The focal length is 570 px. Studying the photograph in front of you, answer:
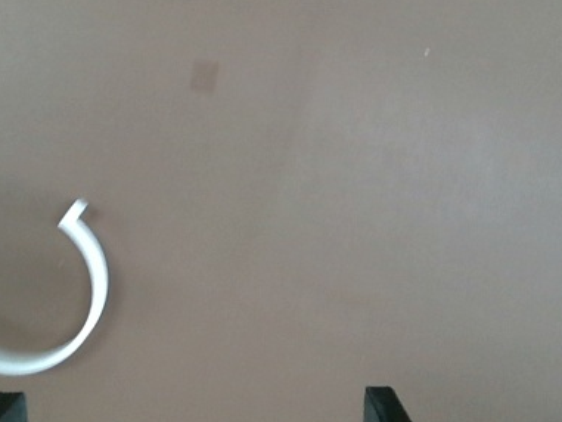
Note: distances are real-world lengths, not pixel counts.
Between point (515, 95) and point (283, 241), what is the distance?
263 mm

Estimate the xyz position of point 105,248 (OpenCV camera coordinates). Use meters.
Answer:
(-0.167, 0.036, 0.534)

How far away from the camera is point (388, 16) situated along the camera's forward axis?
54.2 cm

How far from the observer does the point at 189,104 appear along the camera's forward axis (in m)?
0.530

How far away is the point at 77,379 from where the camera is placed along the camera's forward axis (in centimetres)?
54.3

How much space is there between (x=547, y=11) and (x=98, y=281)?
19.66 inches

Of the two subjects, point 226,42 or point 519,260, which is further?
point 519,260

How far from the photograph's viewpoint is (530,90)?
0.564 metres

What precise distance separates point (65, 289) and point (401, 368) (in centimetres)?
33.5

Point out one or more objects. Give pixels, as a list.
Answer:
- white half-ring (99, 281)

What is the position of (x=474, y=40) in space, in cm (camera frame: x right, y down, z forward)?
(18.4, -16.3, 55.3)

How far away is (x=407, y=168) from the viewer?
559 millimetres

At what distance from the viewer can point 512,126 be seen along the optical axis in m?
0.566

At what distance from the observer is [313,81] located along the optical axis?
540mm

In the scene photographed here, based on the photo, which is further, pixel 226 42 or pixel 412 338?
pixel 412 338

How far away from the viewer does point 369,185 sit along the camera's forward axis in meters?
0.556

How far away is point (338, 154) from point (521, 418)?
0.322m
